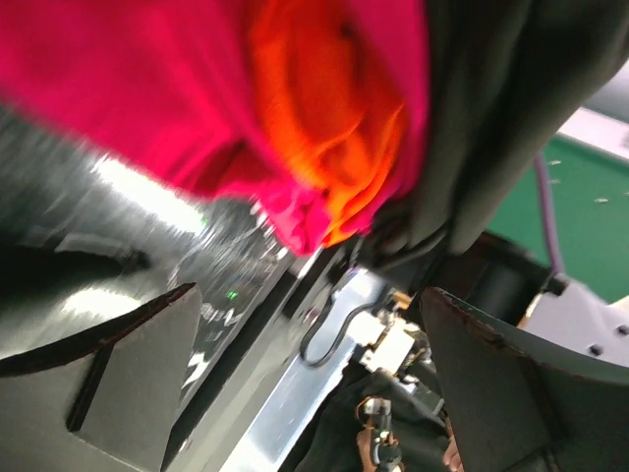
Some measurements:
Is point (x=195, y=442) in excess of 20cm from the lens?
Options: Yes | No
Yes
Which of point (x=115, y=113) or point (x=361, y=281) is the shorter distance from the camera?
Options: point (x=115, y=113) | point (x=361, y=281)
point (x=115, y=113)
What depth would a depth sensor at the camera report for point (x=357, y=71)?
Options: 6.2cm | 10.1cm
10.1cm
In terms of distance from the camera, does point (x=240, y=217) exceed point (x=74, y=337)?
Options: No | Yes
Yes
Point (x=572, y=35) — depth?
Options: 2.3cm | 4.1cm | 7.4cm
7.4cm
